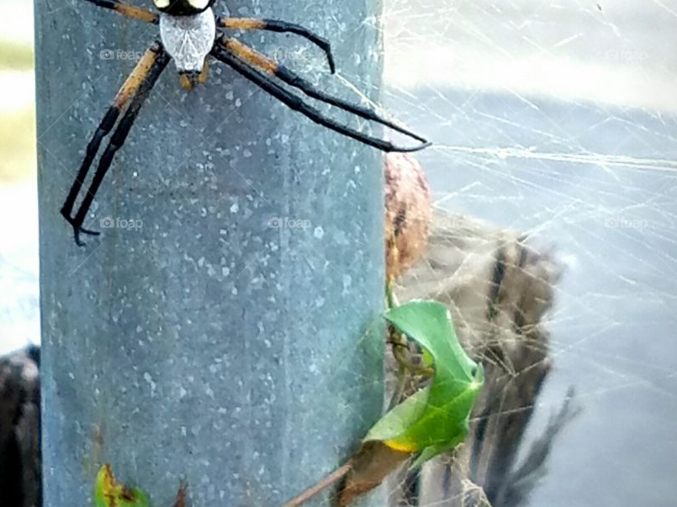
- Looking at this photo, what's the depth of the spider located at [189, 6]?
- Around 22.5 cm.
- Report the depth value at the heart-shaped leaf located at [423, 406].
- Around 24.6 cm.
- Tell me if the point at [281, 243] is beyond 10 cm from the camera.
- Yes.
- What distance separates the point at [251, 29] from the camera?
- Around 23.5 cm.
- How far does the spider located at [189, 6] sit from the heart-shaped leaf located at [423, 406]?
- Around 6.6 cm.
- Please give distance of the point at [146, 106] from the point at [251, 29].
- Around 1.7 cm.
- Please tell me the depth of the point at [134, 338] as seen from the camera.
- Around 24.2 cm.
